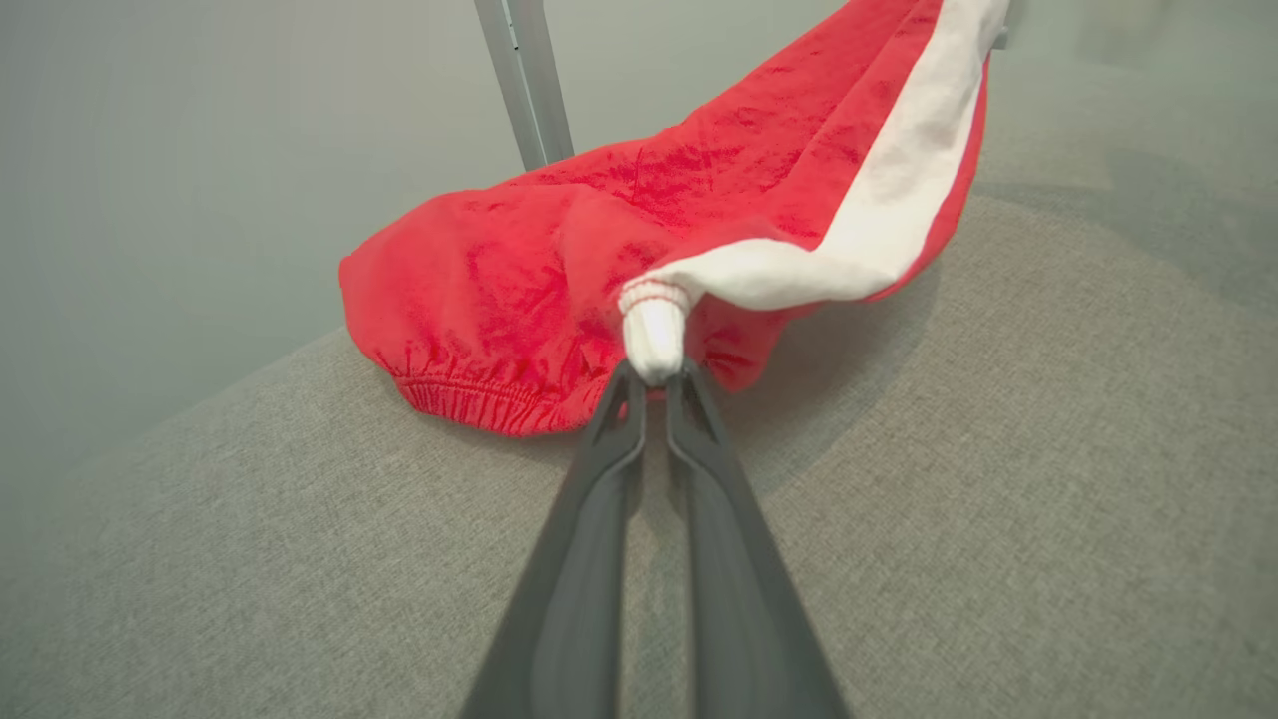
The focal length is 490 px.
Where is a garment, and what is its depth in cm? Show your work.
Pixel: (481, 301)
Endpoints: (395, 383), (984, 105)
Span in pixels = sqrt((984 - 395)^2 + (383 - 105)^2) = 651 px
Physical span: about 25.0 cm
Distance = focal length * physical span / span in pixels = 490 * 25.0 / 651 = 18.8 cm
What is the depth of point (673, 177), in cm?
25.6
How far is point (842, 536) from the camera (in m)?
0.15
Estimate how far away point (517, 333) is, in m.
0.19
